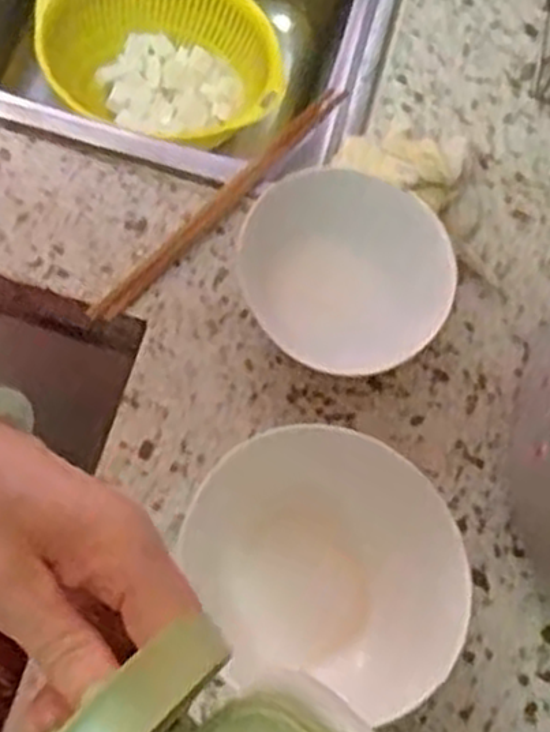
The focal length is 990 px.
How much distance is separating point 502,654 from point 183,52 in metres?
0.578

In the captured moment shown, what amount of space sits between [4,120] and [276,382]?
0.864 feet

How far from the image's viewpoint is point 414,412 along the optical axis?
655mm

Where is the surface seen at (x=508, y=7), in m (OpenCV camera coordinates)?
(0.176, -0.275, 0.768)

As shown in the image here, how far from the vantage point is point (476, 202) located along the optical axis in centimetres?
71.2

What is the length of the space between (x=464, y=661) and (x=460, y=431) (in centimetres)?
13.6

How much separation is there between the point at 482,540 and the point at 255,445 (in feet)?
0.497

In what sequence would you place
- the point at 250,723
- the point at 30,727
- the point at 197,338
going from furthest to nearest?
the point at 197,338, the point at 30,727, the point at 250,723

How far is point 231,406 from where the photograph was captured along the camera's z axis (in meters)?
0.634

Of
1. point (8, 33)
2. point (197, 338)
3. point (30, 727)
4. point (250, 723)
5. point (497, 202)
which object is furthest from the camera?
point (8, 33)

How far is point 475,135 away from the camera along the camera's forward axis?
73.1cm

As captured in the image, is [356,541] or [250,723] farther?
[356,541]

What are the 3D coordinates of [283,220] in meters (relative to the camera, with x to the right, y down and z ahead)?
(0.004, -0.092, 0.624)

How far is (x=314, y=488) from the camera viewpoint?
0.591 meters

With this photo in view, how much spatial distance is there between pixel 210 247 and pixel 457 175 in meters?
0.173

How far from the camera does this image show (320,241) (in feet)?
2.023

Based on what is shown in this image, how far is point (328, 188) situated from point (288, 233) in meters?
0.039

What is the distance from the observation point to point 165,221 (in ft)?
2.189

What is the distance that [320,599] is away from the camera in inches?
23.47

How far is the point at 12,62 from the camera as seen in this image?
35.11 inches

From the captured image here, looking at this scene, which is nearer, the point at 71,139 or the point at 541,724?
the point at 541,724

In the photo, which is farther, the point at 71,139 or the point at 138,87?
the point at 138,87

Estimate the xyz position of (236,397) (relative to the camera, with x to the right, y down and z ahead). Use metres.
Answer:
(-0.025, 0.019, 0.637)
